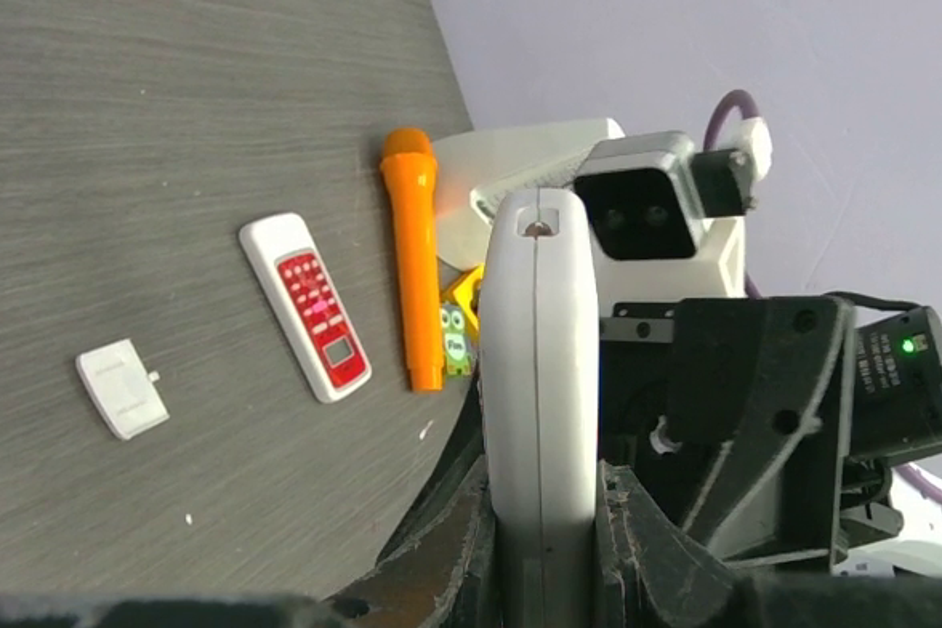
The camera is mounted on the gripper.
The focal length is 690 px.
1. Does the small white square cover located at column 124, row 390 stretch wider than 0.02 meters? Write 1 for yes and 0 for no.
1
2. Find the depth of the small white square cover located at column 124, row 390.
37.1 centimeters
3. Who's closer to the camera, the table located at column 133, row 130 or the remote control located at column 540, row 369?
the remote control
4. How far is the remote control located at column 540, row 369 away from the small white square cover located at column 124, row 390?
36.2 centimeters
